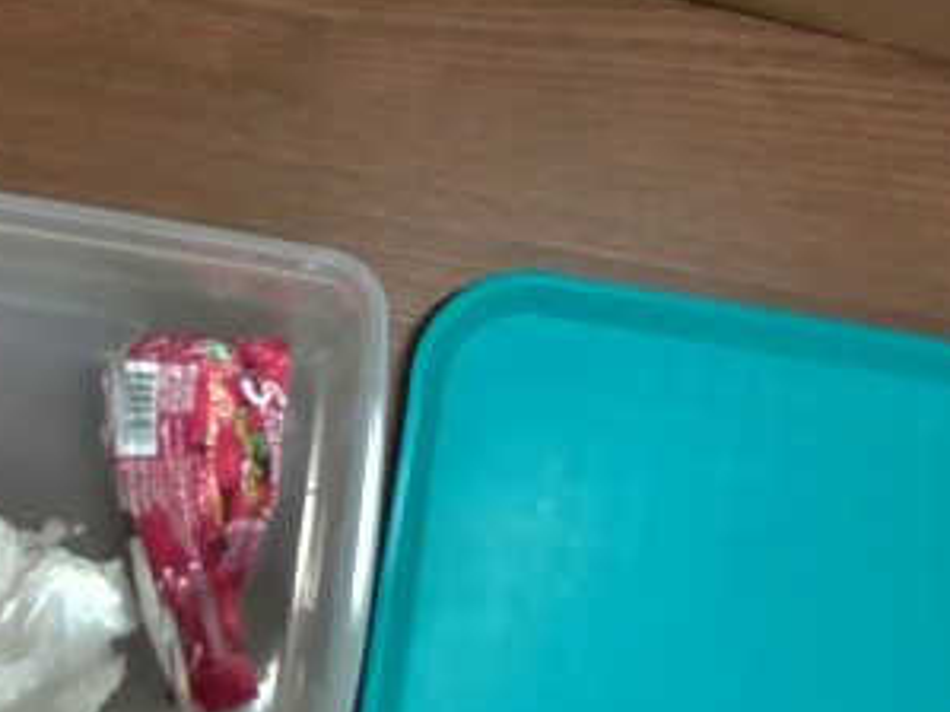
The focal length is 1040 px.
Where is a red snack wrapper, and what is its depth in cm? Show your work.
Pixel: (198, 389)
Endpoints: (187, 690), (201, 338)
Apparent size = sqrt((201 - 187)^2 + (690 - 338)^2) = 352 px
Real size ≈ 12.2 cm
Distance = focal length * real size / apparent size = 1040 * 12.2 / 352 = 36.0 cm
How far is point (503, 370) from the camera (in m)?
0.418
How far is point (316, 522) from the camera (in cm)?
39.8
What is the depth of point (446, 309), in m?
0.409
